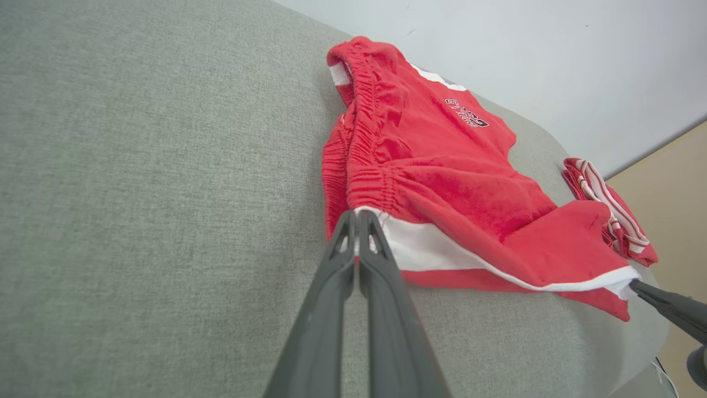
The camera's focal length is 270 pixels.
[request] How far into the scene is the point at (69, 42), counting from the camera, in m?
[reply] Roughly 0.143 metres from the viewpoint.
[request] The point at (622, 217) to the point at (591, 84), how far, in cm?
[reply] They're about 57.9 centimetres apart.
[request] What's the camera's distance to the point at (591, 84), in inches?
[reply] Roughly 28.3 inches from the viewpoint.
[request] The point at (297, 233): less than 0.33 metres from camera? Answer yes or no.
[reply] Yes.
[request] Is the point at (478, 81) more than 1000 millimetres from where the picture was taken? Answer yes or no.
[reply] No.
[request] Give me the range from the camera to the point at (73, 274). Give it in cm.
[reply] That's 9.7 centimetres.
